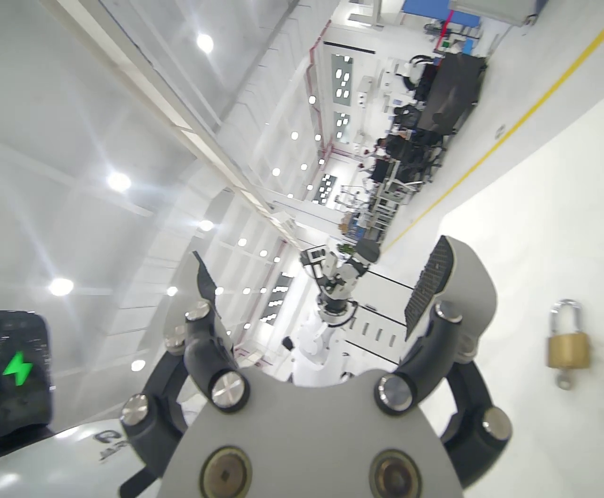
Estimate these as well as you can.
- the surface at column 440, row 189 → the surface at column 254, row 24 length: 4.77 m
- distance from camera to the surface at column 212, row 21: 3.52 m
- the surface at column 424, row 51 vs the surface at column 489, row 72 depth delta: 2.33 m
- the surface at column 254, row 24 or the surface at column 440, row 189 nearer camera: the surface at column 440, row 189
